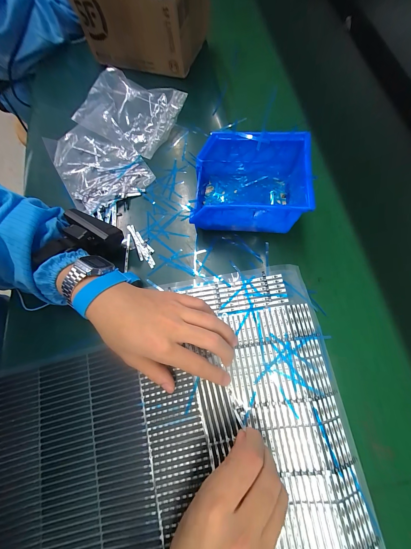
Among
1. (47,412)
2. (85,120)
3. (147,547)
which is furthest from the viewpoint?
(85,120)

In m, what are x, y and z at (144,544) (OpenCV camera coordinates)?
(-0.060, 0.265, 0.204)

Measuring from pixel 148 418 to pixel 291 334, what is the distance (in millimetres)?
190

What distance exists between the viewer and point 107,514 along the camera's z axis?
0.704ft

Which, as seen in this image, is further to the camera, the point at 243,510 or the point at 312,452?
the point at 312,452

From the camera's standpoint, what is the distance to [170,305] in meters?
0.229

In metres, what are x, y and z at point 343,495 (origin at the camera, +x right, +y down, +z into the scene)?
(0.132, 0.212, 0.199)

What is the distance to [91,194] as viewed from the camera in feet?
1.064

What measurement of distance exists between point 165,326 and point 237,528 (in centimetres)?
15.6

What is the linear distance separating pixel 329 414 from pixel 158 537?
0.211 m

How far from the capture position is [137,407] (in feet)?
0.787

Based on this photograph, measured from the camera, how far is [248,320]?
0.258 m

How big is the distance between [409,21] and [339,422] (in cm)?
145.9

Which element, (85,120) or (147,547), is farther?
(85,120)

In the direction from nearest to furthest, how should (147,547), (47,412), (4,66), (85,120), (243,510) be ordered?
1. (243,510)
2. (147,547)
3. (47,412)
4. (85,120)
5. (4,66)

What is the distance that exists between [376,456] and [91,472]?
12.04 inches

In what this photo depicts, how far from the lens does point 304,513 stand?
201mm

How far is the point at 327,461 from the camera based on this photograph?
0.207 metres

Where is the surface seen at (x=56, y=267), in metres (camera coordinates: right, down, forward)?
(-0.166, -0.007, 0.230)

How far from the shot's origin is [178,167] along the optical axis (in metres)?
0.341

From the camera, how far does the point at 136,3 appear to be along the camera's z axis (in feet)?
1.037

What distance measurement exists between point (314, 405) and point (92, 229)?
326 millimetres

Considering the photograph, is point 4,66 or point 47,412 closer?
point 47,412
